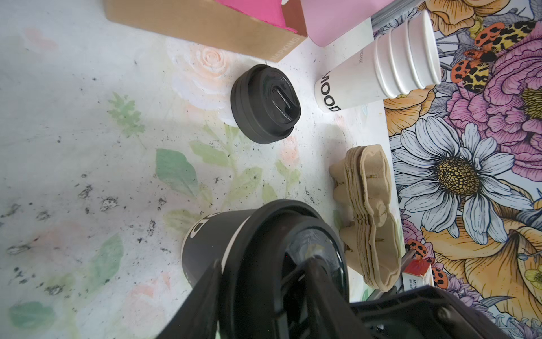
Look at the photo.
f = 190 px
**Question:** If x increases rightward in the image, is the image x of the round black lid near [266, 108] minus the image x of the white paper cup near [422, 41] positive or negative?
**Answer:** Negative

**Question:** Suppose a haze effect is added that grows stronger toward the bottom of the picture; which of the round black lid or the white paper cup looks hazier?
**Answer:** The round black lid

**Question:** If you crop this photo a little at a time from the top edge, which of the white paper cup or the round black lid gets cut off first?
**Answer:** The white paper cup

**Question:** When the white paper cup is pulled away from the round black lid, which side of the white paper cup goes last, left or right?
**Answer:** Left

